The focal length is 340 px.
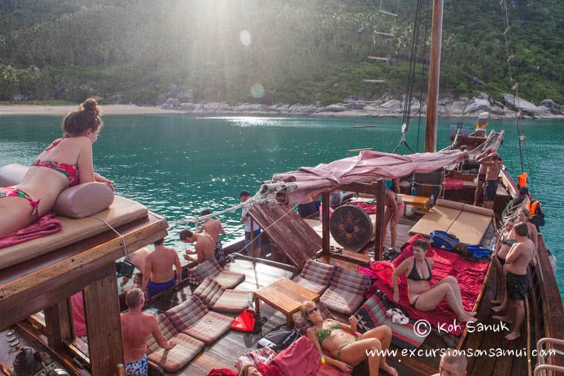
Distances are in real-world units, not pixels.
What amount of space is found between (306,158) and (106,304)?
1607 inches

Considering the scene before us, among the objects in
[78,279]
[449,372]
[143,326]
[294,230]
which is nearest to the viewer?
[78,279]

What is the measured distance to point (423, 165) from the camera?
9.18m

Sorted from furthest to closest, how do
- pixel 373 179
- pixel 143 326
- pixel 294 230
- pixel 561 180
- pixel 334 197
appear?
pixel 561 180
pixel 334 197
pixel 294 230
pixel 373 179
pixel 143 326

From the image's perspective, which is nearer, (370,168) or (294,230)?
(370,168)

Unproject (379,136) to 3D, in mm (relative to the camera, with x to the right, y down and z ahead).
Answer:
(17010, -8915, 60031)

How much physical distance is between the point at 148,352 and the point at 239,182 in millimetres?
26795

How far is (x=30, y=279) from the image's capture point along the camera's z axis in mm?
2047

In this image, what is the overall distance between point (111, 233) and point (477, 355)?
5.24 m

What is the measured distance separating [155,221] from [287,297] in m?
3.62

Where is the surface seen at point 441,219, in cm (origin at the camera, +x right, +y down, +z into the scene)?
(469, 91, 1012)

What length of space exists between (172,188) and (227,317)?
2515cm

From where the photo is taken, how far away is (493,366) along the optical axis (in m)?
4.80

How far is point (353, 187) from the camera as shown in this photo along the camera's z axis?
23.6 feet

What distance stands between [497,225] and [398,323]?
724 centimetres

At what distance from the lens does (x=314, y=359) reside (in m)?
4.59

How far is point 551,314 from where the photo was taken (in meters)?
4.94

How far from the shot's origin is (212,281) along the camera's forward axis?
271 inches

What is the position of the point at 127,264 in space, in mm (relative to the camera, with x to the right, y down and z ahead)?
(-3104, 1542, 6910)

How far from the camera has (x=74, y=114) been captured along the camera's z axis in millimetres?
2824

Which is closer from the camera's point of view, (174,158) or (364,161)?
(364,161)

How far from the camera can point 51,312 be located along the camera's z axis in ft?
12.3

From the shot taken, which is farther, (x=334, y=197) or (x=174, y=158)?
(x=174, y=158)
